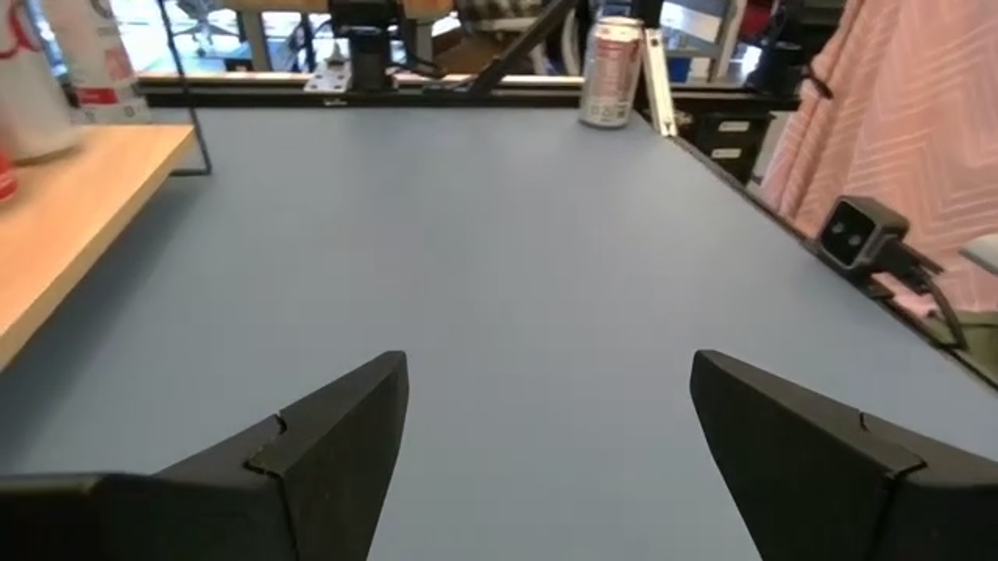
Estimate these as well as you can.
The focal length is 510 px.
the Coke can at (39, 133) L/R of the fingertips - Left.
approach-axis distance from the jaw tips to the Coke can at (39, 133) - 276 mm.
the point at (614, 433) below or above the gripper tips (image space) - Below.
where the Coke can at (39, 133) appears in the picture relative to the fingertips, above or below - Above.
